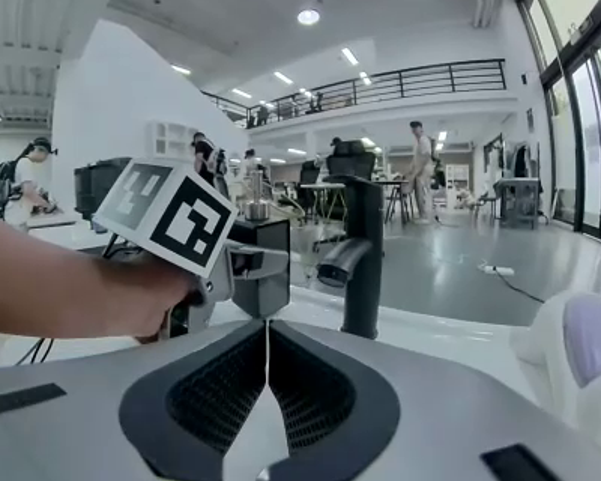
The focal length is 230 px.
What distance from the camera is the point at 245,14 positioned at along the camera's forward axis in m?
4.096

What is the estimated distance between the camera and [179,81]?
326.4 cm

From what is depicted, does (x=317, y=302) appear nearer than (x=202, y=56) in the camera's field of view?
Yes

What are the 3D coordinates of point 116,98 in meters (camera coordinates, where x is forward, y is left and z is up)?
(2.259, 2.652, 2.008)

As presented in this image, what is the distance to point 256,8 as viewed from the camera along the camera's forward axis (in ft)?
12.867

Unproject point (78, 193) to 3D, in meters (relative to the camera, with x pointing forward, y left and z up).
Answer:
(1.864, 2.533, 0.467)

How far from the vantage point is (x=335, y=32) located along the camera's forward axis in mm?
4610

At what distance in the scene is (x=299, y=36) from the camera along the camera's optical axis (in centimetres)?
490.7

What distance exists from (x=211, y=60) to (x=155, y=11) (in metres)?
2.621

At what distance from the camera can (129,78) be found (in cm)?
239.0

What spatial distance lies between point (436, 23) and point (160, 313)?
23.766 feet

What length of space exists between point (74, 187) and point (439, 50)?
7.555 m

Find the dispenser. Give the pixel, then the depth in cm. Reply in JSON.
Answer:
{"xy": [259, 274], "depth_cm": 24.8}

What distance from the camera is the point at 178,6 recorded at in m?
3.375

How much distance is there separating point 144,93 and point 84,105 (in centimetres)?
117.4

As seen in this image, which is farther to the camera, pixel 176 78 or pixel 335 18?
pixel 335 18

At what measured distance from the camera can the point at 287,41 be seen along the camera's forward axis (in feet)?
16.618

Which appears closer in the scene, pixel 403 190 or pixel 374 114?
pixel 403 190
